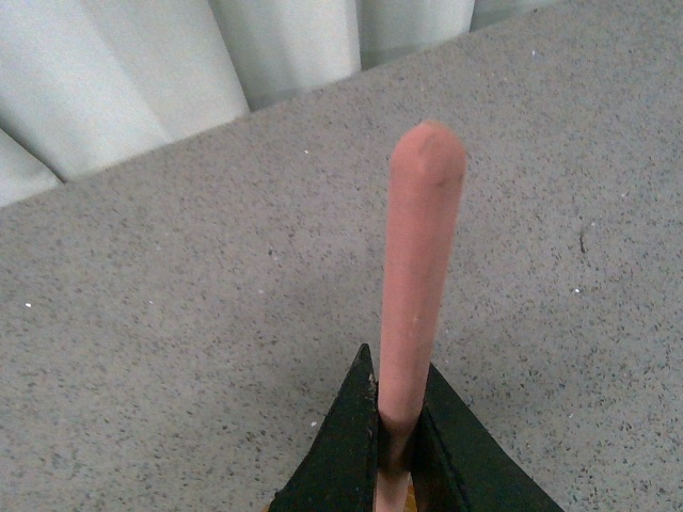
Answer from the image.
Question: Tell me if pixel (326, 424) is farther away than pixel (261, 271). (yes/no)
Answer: no

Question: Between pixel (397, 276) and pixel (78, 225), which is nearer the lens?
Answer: pixel (397, 276)

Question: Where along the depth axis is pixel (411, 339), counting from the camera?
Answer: around 2.6 inches

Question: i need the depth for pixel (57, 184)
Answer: around 13.7 inches

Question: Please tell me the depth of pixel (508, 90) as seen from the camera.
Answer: around 13.6 inches

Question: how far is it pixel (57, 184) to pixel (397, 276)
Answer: around 15.0 inches

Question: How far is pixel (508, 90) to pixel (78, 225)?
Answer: around 14.1 inches

